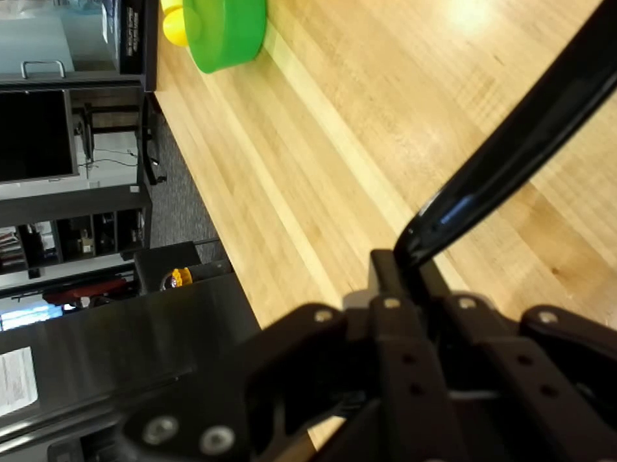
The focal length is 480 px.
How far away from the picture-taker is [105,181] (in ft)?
17.164

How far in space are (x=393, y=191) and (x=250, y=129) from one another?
24.4 cm

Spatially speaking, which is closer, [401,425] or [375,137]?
[401,425]

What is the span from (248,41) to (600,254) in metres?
0.359

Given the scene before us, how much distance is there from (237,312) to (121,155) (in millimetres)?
3067

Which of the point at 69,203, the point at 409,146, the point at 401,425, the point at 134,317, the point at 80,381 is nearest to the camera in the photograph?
the point at 401,425

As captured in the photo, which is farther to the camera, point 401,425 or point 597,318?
point 597,318

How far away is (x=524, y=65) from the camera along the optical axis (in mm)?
236

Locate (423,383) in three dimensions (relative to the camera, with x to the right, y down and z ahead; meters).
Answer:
(0.021, 0.028, 0.088)

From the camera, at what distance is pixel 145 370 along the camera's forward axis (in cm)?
236.6

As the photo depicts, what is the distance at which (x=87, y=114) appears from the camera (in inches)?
174.25

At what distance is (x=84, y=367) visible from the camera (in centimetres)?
228.6

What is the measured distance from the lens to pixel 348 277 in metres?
0.415

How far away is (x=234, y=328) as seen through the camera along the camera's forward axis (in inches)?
105.88

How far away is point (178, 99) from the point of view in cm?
74.0

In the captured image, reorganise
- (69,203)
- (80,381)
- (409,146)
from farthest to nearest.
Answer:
(69,203) > (80,381) > (409,146)

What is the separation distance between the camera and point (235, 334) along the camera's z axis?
8.742ft

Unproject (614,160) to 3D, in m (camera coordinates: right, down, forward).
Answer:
(0.135, -0.031, 0.208)

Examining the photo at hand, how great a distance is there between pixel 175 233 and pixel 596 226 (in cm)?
495.0

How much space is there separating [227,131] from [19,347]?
2.195m

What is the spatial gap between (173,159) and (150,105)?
0.664 m

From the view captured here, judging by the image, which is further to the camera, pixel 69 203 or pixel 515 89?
pixel 69 203

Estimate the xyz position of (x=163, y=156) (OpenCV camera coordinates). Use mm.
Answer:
(-1438, -740, 4750)
